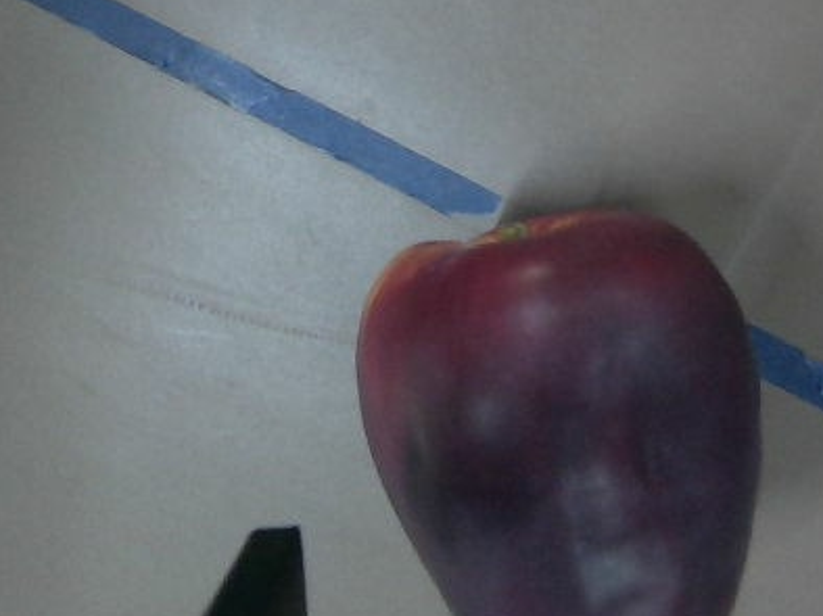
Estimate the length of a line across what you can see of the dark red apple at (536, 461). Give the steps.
Physical size ~ 6.7 cm
Edge pixels: (384, 486), (757, 426)
Apparent size = sqrt((757 - 384)**2 + (486 - 426)**2) = 378 px
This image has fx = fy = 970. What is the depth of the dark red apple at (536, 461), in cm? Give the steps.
Distance = focal length * physical size / apparent size = 970 * 6.7 / 378 = 17.2 cm
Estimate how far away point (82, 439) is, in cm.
24.6
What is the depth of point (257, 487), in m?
0.239
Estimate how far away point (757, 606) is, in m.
0.221
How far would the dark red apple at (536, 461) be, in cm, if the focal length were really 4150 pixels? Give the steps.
Distance = focal length * physical size / apparent size = 4150 * 6.7 / 378 = 73.6 cm
